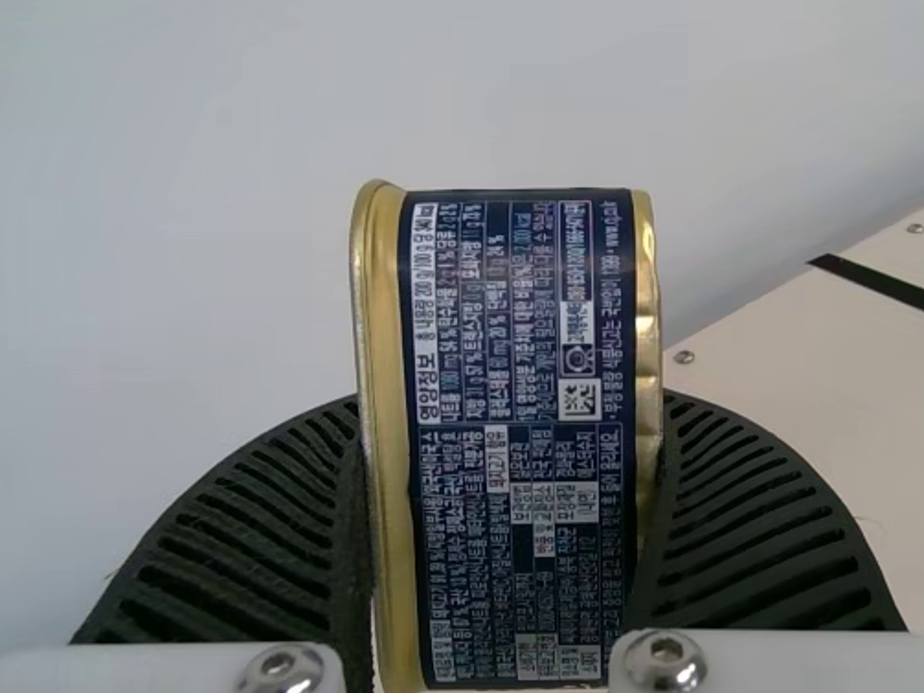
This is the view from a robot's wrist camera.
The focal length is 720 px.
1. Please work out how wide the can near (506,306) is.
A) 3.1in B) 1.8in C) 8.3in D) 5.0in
B
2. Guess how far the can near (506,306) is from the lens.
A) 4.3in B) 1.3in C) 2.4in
A
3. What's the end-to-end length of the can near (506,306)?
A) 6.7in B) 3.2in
B
